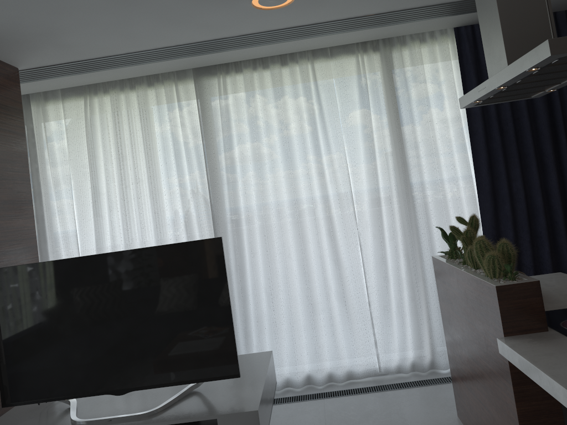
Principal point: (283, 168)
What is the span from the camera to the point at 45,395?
97.5 inches

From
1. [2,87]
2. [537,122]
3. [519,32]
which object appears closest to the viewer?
[519,32]

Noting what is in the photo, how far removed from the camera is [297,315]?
375 centimetres

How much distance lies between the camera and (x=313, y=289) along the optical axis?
3.75m

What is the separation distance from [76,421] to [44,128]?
244cm

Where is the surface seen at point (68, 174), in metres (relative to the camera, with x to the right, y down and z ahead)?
(-1.73, 0.05, 3.93)

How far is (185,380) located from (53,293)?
0.81m

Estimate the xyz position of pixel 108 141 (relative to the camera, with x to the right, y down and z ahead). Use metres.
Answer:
(-1.42, -0.22, 3.95)

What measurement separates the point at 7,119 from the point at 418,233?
9.70 feet

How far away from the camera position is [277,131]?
3877 millimetres

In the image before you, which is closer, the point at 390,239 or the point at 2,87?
the point at 2,87

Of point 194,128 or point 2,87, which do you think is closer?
point 2,87

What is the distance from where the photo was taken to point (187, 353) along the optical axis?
2452mm

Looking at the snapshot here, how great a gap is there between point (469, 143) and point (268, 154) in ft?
5.08

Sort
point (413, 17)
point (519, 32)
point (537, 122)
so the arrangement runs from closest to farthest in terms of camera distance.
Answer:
point (519, 32), point (413, 17), point (537, 122)

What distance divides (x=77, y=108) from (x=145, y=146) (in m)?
0.67

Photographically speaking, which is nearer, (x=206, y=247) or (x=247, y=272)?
(x=206, y=247)

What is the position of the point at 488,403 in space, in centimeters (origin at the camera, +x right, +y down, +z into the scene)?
(96, 110, 229)

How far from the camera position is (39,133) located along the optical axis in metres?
3.93

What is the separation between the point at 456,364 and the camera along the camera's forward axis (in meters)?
2.79

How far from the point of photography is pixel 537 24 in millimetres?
2315

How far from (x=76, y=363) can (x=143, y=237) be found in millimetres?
1448

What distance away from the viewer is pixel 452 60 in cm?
382
